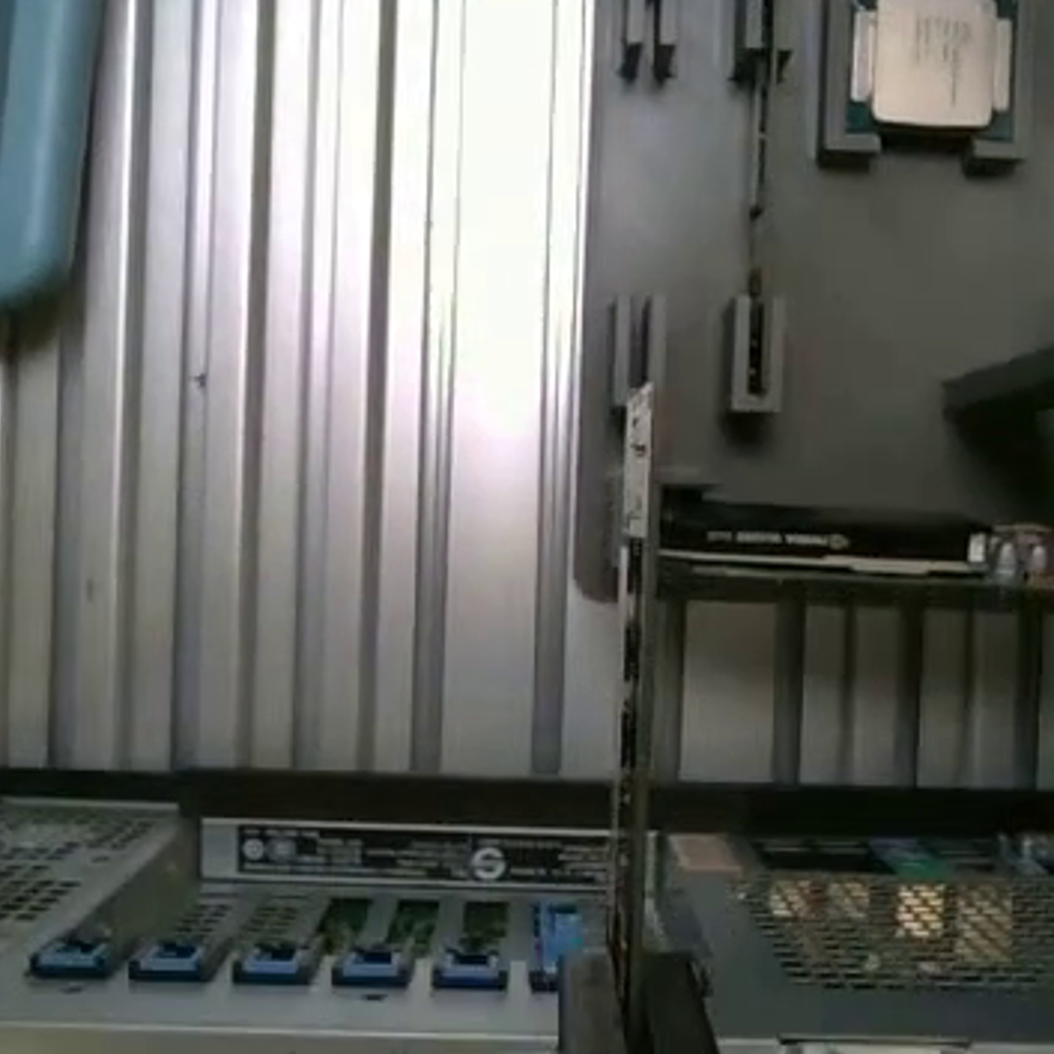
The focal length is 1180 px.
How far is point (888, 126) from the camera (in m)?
0.37
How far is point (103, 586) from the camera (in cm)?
38.6
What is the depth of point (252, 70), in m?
0.38
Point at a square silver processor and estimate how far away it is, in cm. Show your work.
Location: (930, 46)
Opposite edges: (854, 55), (1009, 64)
Apparent size = sqrt((1009 - 854)**2 + (64 - 55)**2) = 155 px
Physical size ~ 4.9 cm
Depth = focal length * physical size / apparent size = 1180 * 4.9 / 155 = 37.3 cm
